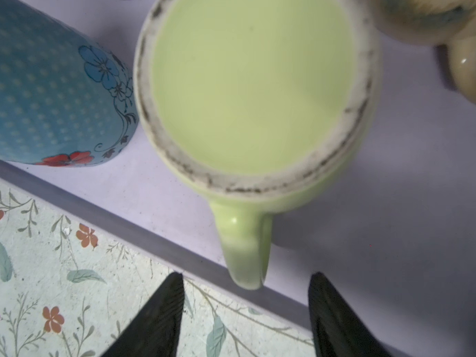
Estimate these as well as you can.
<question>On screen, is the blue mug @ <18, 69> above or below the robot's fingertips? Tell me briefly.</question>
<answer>In the picture, the blue mug @ <18, 69> is above the robot's fingertips.</answer>
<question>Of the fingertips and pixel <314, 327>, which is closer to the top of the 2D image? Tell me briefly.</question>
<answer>The fingertips are closer to the top edge than pixel <314, 327>.</answer>
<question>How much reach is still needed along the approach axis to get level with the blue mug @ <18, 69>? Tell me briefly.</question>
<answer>3.9 centimetres more.</answer>
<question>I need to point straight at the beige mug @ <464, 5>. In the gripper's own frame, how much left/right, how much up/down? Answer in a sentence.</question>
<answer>Move 9.5 centimetres right and 9.6 centimetres up.</answer>
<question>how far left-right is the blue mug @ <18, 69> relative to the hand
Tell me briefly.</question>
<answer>Approximately 9.2 centimetres left.</answer>
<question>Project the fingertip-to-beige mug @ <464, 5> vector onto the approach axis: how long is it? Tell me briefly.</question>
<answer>Looks like 5.3 centimetres.</answer>
